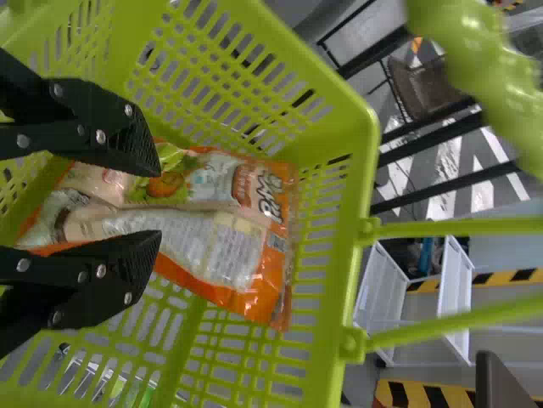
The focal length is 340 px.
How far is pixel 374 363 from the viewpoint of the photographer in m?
1.776

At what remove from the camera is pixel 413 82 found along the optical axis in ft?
6.937

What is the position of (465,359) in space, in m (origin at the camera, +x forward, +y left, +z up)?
(1.380, -0.792, -0.656)

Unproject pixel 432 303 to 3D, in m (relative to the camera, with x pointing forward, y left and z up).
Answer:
(1.856, -0.877, -0.565)

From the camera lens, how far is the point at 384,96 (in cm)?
265.6

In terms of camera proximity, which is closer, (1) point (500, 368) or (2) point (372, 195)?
(1) point (500, 368)

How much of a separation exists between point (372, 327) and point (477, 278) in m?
0.631

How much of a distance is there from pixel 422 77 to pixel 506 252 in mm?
1153

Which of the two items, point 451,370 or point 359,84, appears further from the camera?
point 359,84

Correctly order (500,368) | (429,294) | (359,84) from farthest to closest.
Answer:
(359,84)
(429,294)
(500,368)

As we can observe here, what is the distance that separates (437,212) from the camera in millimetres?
2834

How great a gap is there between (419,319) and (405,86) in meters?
1.353

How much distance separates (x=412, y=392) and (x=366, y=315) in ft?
1.292

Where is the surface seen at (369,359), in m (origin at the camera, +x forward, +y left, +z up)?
(1.771, -0.502, -0.843)

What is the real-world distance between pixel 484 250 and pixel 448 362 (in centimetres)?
67.4

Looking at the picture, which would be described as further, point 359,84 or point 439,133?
point 359,84

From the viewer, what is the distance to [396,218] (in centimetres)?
230.4

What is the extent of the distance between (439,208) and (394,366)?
63.29 inches

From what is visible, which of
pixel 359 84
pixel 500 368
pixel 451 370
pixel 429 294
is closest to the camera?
pixel 500 368

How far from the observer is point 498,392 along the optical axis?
0.912 meters

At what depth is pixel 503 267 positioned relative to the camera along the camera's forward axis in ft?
5.583

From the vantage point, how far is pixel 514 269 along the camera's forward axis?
65.05 inches

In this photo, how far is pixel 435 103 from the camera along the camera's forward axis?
6.806ft
